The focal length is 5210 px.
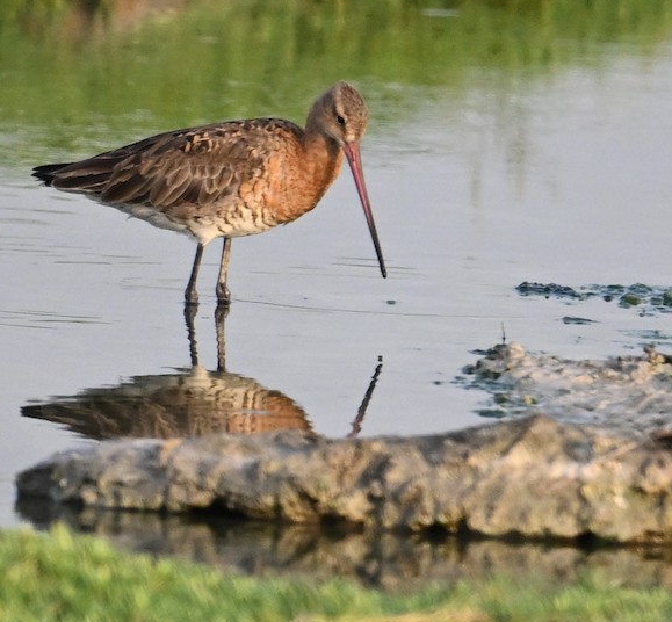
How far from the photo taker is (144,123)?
29935 millimetres

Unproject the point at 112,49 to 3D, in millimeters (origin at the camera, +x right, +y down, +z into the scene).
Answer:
(-1521, -1778, 35318)

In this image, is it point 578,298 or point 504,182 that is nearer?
point 578,298

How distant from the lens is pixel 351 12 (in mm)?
39593

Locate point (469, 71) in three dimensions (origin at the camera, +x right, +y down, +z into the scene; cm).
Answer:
(90, -161, 3497)

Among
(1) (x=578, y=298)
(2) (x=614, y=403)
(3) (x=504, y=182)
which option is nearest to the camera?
(2) (x=614, y=403)

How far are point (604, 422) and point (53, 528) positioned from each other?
3924mm

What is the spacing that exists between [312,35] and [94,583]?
24326mm

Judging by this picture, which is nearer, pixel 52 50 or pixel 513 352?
pixel 513 352

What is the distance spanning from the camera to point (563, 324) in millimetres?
21361

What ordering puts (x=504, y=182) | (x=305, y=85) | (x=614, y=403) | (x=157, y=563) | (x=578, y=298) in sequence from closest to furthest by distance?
(x=157, y=563) → (x=614, y=403) → (x=578, y=298) → (x=504, y=182) → (x=305, y=85)

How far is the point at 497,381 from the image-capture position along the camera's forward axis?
19.4 meters

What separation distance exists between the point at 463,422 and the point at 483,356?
1750 millimetres

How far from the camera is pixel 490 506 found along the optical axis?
15947 millimetres

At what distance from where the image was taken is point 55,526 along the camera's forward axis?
570 inches

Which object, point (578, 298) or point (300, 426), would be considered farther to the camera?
point (578, 298)

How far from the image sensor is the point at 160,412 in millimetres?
18771

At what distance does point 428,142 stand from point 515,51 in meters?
6.94

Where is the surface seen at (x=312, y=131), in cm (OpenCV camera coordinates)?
(-10, -80, 2313)

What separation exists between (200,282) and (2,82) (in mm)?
9583

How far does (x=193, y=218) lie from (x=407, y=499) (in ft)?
21.0

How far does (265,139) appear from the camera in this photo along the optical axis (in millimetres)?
22519

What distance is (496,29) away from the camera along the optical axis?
3865 centimetres
